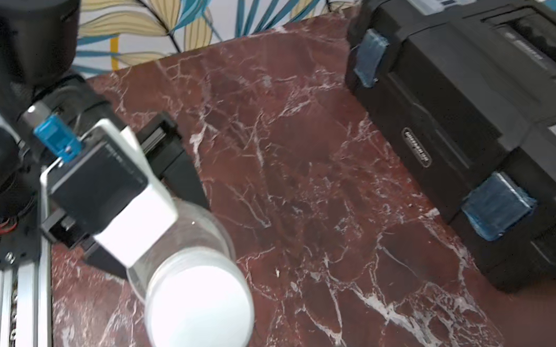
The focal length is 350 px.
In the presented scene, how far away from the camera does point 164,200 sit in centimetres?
14.0

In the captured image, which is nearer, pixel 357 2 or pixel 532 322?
pixel 532 322

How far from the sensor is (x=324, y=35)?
29.86 inches

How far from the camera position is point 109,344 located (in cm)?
41.5

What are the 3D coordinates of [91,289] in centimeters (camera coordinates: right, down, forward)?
(-25.5, 14.6, 44.7)

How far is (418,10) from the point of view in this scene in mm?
501

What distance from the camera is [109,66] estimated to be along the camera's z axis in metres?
0.73

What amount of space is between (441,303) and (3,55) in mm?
508

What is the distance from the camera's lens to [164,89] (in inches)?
25.79

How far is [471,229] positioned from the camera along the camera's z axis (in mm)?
493

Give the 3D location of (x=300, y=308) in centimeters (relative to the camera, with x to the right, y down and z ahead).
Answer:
(2.3, 15.9, 46.1)

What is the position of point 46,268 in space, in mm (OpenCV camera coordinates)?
(-327, 125, 454)

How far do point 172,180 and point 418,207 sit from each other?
0.43 meters

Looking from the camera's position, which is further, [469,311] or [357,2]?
[357,2]

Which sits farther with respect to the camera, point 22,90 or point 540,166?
point 540,166

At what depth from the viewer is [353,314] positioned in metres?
0.46

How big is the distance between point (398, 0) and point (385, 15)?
2.4 centimetres

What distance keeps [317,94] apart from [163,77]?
299mm

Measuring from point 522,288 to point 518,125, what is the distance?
0.18 m

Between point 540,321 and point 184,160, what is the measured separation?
0.48 meters

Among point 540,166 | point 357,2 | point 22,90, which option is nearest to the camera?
point 22,90

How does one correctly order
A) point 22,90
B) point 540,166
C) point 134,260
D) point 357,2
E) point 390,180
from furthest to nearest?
point 357,2, point 390,180, point 540,166, point 22,90, point 134,260

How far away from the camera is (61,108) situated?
192 millimetres
